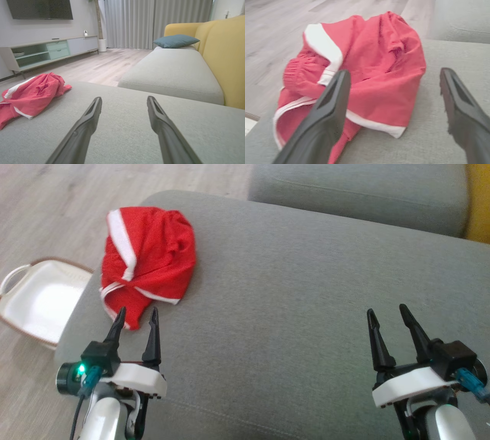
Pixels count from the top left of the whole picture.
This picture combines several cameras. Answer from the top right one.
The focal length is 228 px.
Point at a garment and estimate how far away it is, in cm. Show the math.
Location: (370, 74)
Endpoints: (283, 75), (410, 116)
Span in pixels = √((410 − 283)² + (116 − 75)²) = 133 px
Real span ≈ 15.0 cm
Depth = focal length × real span ÷ span in pixels = 228 × 15.0 ÷ 133 = 25.7 cm
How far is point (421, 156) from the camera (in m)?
0.241
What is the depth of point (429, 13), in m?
1.824
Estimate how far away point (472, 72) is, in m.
0.375
